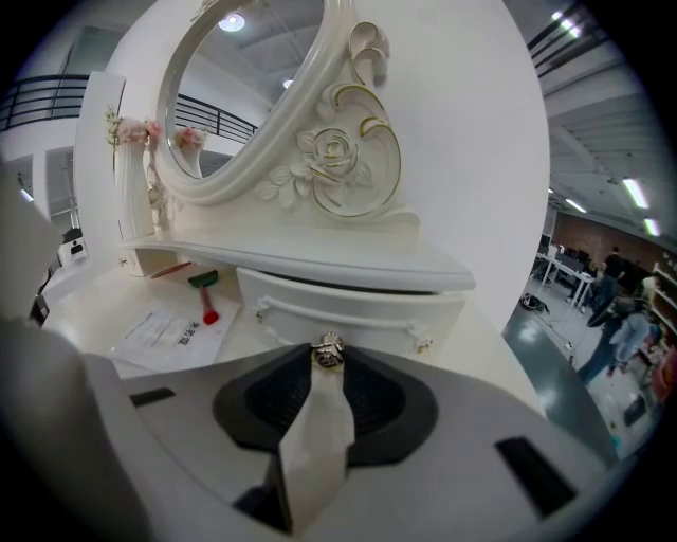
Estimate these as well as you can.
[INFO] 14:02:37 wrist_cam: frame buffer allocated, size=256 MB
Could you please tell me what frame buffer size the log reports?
256 MB
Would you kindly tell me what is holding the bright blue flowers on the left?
The flowers are pink, in a white vase
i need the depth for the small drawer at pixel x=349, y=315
About 10.6 cm from the camera.
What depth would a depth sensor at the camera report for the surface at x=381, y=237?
The surface at x=381, y=237 sits about 18.2 cm away.
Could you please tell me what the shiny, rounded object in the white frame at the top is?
A mirror
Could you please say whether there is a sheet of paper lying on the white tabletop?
Yes, a sheet of paper is lying on the tabletop.
